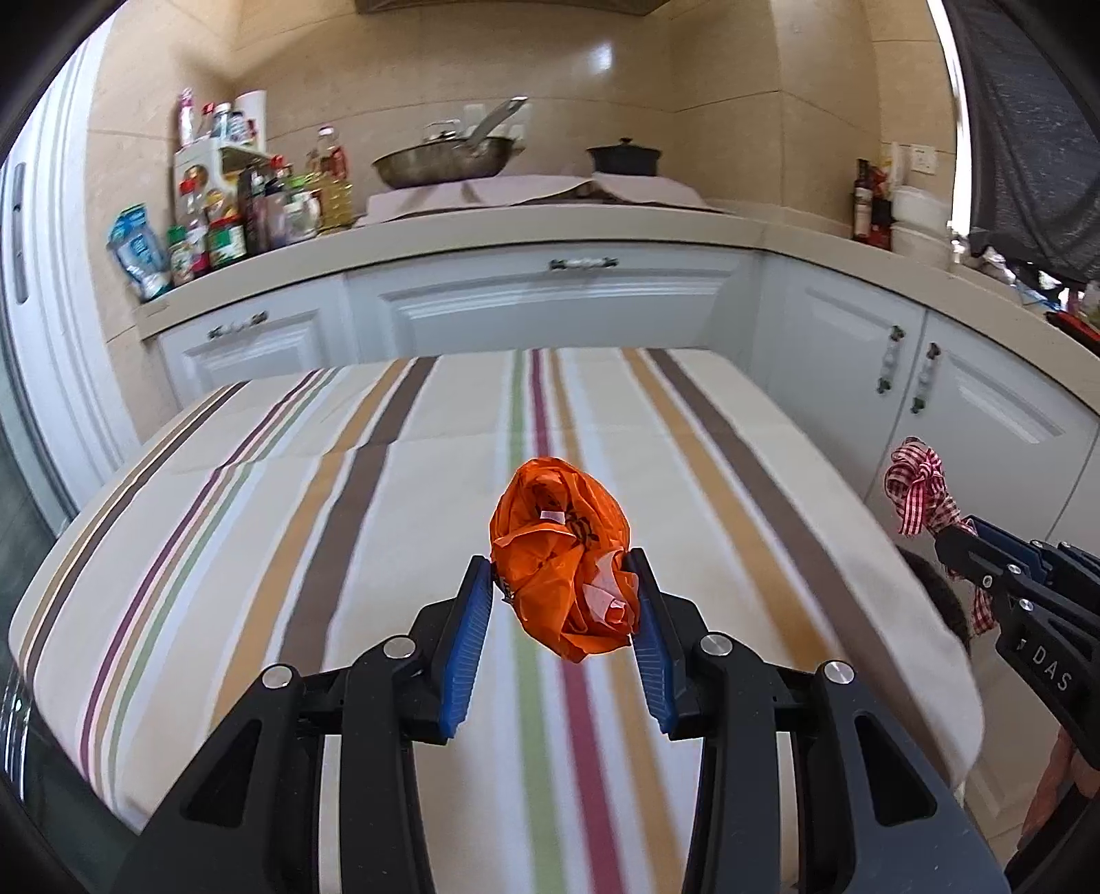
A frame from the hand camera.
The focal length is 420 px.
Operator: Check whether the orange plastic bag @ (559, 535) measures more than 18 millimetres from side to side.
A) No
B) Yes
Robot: B
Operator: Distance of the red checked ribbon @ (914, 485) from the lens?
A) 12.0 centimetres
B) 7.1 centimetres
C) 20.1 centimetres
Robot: A
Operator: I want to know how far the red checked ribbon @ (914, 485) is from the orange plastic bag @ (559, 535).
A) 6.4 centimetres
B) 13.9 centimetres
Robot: B
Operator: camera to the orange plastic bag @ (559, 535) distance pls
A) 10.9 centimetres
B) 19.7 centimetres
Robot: A
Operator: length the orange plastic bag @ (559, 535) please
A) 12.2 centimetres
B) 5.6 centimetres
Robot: B
